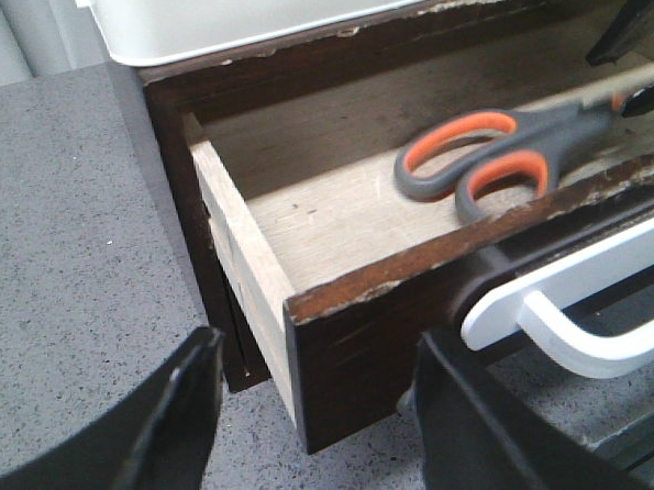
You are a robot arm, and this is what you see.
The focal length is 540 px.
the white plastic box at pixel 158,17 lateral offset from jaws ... 2.1 in left
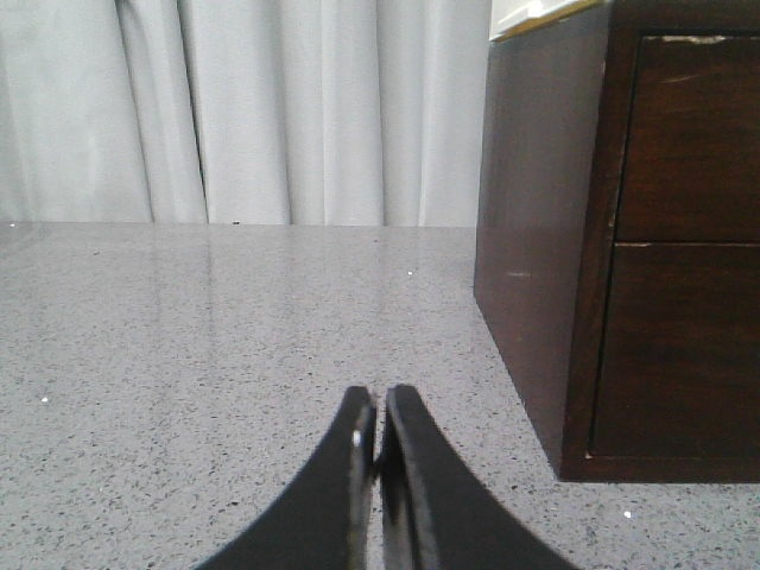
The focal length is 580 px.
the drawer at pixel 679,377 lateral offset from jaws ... 5.2 in right
